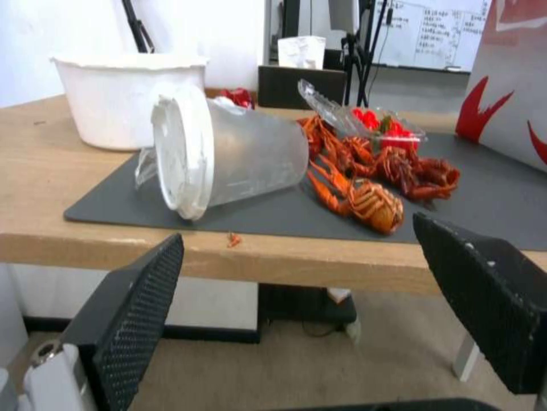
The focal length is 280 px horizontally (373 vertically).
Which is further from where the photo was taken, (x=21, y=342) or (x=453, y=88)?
(x=453, y=88)

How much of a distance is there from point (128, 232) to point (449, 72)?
328.3 centimetres

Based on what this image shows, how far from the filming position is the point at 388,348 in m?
1.20

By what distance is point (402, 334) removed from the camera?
126.7 cm

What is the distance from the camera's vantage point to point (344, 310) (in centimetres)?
126.5

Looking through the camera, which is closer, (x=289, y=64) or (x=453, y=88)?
(x=289, y=64)

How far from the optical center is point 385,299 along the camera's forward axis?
1429 mm

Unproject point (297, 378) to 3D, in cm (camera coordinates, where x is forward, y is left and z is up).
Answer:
(107.7, -9.4, -49.2)

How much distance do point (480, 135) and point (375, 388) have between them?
81.1 centimetres

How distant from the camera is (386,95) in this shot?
114.37 inches

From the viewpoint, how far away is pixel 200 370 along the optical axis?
108.7 centimetres

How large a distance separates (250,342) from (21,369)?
2.971 ft

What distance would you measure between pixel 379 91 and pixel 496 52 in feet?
8.48

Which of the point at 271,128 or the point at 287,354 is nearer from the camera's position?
the point at 271,128

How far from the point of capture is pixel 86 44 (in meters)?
0.77

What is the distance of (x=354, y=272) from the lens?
9.12 inches

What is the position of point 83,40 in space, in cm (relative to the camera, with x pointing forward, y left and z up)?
(77.0, 53.5, 35.9)

